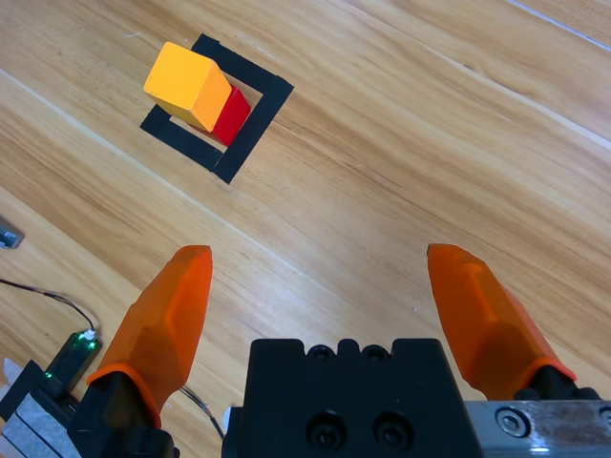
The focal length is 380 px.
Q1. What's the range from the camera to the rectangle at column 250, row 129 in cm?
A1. I'd estimate 32.7 cm.

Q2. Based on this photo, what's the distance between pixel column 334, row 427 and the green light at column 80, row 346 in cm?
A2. The distance is about 32.4 cm.

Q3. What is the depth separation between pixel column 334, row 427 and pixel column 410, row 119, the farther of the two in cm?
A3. About 24.3 cm.

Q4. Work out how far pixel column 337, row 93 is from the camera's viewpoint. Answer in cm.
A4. About 32.0 cm.

